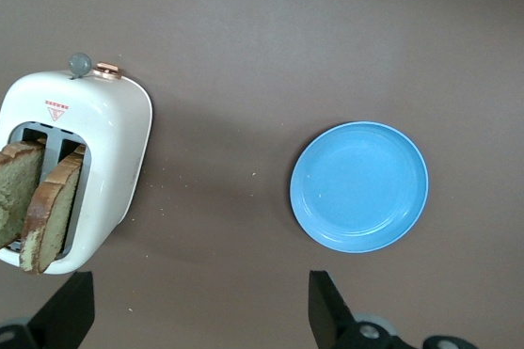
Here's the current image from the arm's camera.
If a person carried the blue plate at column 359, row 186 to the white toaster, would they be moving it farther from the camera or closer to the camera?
closer
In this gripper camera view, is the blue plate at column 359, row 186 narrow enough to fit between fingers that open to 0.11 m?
no
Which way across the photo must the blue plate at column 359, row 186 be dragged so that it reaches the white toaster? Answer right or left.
left
